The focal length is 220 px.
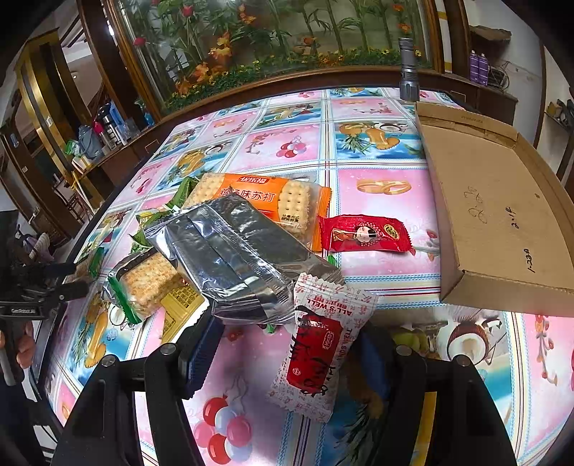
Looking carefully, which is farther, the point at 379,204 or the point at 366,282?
the point at 379,204

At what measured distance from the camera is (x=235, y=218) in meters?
0.12

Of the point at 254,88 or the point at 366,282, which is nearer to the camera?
the point at 366,282

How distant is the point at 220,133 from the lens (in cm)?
41.5

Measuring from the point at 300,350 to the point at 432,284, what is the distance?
10.1cm

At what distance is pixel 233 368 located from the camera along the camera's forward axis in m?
0.12

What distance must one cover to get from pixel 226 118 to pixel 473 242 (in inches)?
21.56

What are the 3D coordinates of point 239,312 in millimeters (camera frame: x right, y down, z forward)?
(-21, 30, 98)

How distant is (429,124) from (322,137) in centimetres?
17.7

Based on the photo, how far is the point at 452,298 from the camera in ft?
0.34

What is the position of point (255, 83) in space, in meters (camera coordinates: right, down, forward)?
(-0.153, -0.912, 0.972)

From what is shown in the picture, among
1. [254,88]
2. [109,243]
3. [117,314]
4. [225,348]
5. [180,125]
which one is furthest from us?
[254,88]

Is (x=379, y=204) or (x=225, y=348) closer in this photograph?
(x=225, y=348)

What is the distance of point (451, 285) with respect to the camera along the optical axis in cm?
9.7

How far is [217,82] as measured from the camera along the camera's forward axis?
1002 mm

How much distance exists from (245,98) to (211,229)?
1265mm

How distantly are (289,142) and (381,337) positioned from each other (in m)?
0.28

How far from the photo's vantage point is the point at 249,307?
97 millimetres

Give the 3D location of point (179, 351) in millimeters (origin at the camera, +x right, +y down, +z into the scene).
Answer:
(-41, 41, 73)

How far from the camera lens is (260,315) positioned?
0.10 metres

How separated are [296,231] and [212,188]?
3.46 inches

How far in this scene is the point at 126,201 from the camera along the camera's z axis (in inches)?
13.43

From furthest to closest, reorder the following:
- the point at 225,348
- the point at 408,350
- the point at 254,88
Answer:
the point at 254,88 > the point at 225,348 > the point at 408,350
